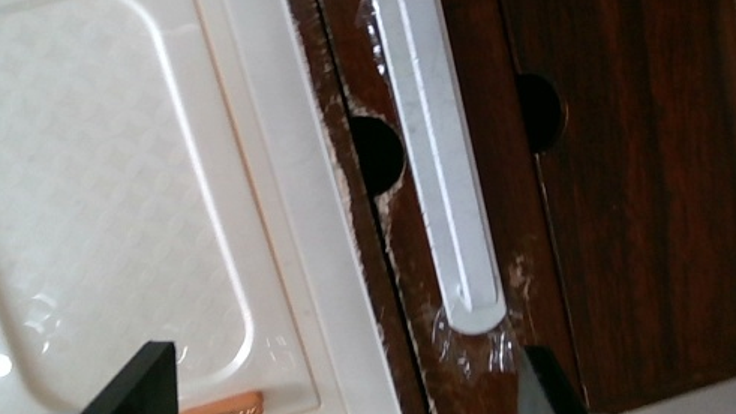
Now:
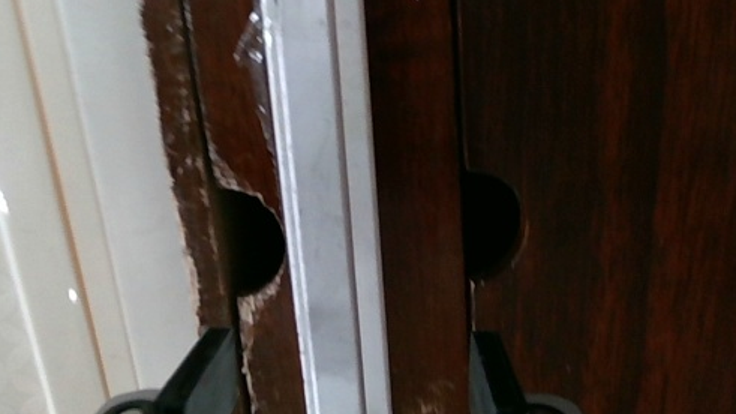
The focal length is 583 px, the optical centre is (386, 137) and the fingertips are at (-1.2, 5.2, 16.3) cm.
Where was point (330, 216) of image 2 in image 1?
[447, 101]
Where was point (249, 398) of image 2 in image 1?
[393, 271]
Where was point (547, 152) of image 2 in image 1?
[571, 52]
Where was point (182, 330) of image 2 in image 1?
[334, 234]
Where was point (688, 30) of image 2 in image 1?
out of view
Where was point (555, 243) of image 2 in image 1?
[588, 116]
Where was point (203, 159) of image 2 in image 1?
[340, 97]
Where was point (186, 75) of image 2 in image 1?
[324, 40]
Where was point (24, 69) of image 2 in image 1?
[208, 59]
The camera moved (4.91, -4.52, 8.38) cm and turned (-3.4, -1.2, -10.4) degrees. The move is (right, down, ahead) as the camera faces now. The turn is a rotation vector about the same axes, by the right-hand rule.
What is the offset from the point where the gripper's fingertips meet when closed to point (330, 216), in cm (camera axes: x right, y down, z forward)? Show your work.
In image 1: (447, 101)
Lens distortion: small
Without the rotation = (447, 101) rotated by (3.4, 1.2, 10.4) degrees = (468, 79)
Disparity in x = 468 − 330 = 138 px
Pixels from centre = 468 − 386 = 82 px
Depth = (focal length × move right − pixels from centre × move ahead) ÷ disparity = (583 × 4.91 − 82 × 8.38) ÷ 138 = (2862.53 − 687.16) ÷ 138 = 2175.37 ÷ 138 = 15.8 cm
Right of the camera = (x − centre x) × depth ÷ focal length = (330 − 386) × 15.8 ÷ 583 = -1.5 cm
Down from the camera = (y − centre y) × depth ÷ focal length = (216 − 137) × 15.8 ÷ 583 = 2.1 cm
Offset = (right, down, depth) − fingertips = (-1.5, 2.1, 15.8) − (-1.2, 5.2, 16.3) = (-0.3, -3.1, -0.5) cm
Is that point where the fingertips would close? no
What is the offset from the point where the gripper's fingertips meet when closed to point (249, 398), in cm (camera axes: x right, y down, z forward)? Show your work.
In image 1: (393, 271)
Lens distortion: small
Without the rotation = (393, 271) rotated by (3.4, 1.2, 10.4) degrees = (384, 235)
Disparity in y = 235 − 398 = -163 px
Pixels from centre = 235 − 137 = 98 px
Depth = (focal length × move down − pixels from centre × move ahead) ÷ disparity = (583 × (-4.52) − 98 × 8.38) ÷ (-163) = (-2635.16 − 821.24) ÷ (-163) = -3456.4 ÷ (-163) = 21.2 cm
Right of the camera = (x − centre x) × depth ÷ focal length = (249 − 386) × 21.2 ÷ 583 = -5.0 cm
Down from the camera = (y − centre y) × depth ÷ focal length = (398 − 137) × 21.2 ÷ 583 = 9.5 cm
Offset = (right, down, depth) − fingertips = (-5.0, 9.5, 21.2) − (-1.2, 5.2, 16.3) = (-3.8, 4.3, 4.9) cm
Is that point where the fingertips would close? no
